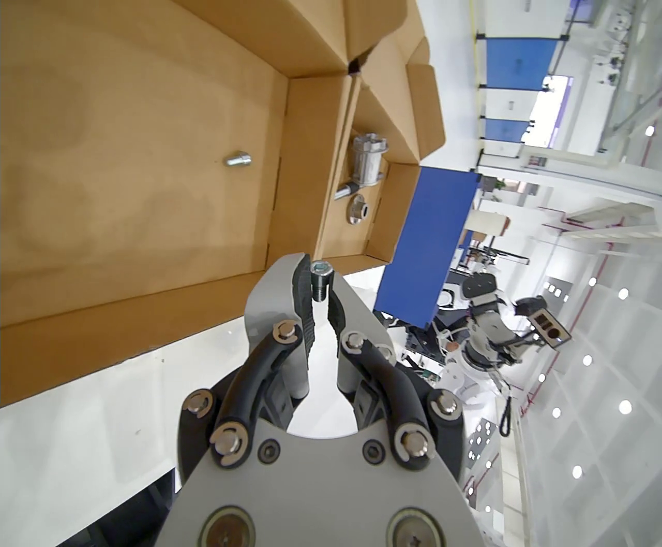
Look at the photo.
Input: For this image, determine the depth of pixel [567, 121]. Round it.
Output: 15 ft
Input: With pixel [217, 373] as zero, what's the depth of pixel [536, 231]? Round it.
Output: 19 ft
Input: Pixel [466, 18] is how far from pixel [319, 191]? Round it.
Output: 13 ft
